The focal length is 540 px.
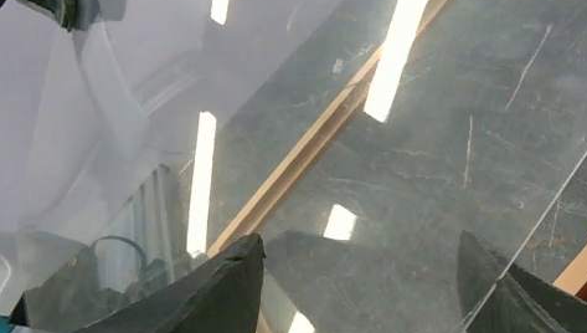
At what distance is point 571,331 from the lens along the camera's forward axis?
0.075 m

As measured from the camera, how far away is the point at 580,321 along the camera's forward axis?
0.258ft

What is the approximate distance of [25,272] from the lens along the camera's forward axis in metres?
0.491

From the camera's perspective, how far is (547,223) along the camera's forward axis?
32.7 cm

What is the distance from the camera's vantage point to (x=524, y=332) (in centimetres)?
8.1

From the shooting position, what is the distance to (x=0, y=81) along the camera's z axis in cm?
74.4

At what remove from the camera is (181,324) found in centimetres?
8.7

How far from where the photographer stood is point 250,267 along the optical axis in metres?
0.131

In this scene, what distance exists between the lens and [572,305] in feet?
0.285
